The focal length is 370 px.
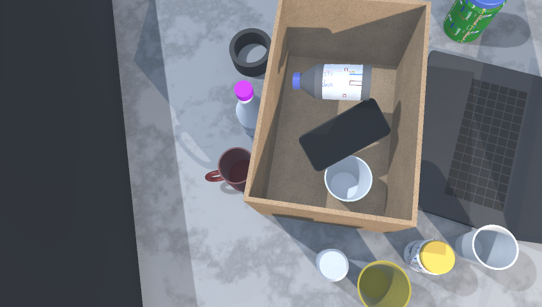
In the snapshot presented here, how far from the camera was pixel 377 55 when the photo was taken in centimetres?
80.7

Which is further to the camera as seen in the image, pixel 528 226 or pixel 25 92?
pixel 528 226

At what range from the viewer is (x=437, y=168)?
763mm

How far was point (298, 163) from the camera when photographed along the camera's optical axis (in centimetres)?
80.3

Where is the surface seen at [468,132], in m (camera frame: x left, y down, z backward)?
(-0.412, -0.043, -0.775)

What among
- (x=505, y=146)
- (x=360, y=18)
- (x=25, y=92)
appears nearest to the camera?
(x=25, y=92)

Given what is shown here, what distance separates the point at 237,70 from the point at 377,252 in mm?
508

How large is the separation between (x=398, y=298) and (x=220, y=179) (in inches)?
16.11

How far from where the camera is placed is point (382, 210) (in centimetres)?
76.1

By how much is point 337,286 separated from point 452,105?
1.479 feet

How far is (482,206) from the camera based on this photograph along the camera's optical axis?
0.74m

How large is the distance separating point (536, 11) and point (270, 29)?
0.61 metres

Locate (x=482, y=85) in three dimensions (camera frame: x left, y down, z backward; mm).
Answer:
(-454, -146, -798)

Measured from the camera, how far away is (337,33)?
0.75 metres

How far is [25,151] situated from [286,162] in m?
0.47

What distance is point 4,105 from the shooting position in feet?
1.64

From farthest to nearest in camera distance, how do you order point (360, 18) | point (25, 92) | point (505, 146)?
point (505, 146)
point (360, 18)
point (25, 92)

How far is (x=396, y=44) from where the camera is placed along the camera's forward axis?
75.6cm

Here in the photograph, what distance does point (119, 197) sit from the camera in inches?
30.18

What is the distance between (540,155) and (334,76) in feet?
1.47

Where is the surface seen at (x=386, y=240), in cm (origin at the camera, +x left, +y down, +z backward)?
(-23.3, 17.6, -74.9)

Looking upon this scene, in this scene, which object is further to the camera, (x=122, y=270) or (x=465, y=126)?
(x=465, y=126)

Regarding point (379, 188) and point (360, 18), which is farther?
point (379, 188)
